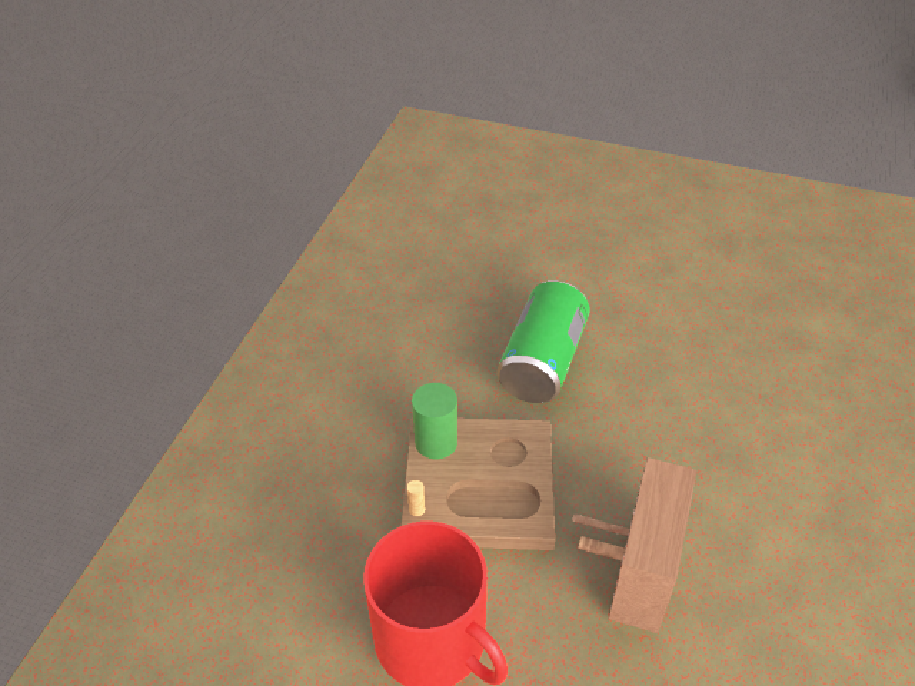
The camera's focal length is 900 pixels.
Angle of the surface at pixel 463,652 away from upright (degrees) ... 1
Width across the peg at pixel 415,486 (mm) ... 14
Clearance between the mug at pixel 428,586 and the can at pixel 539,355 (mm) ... 218
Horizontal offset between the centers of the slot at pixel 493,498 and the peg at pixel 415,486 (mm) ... 70
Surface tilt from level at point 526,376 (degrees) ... 90
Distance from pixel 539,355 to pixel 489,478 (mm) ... 130
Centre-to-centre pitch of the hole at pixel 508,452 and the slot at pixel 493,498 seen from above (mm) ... 54
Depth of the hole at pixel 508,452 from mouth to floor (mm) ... 6
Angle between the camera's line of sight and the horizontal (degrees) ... 47
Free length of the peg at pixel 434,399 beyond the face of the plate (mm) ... 63
